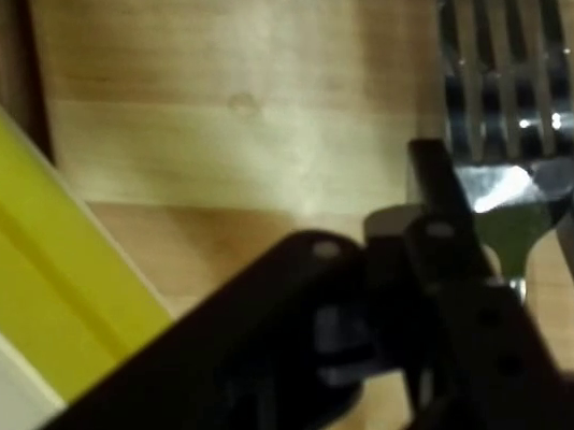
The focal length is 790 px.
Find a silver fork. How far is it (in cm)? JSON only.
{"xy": [510, 100], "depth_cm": 16.0}
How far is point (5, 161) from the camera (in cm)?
15.3
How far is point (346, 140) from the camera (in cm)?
18.2
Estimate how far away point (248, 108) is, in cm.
18.1
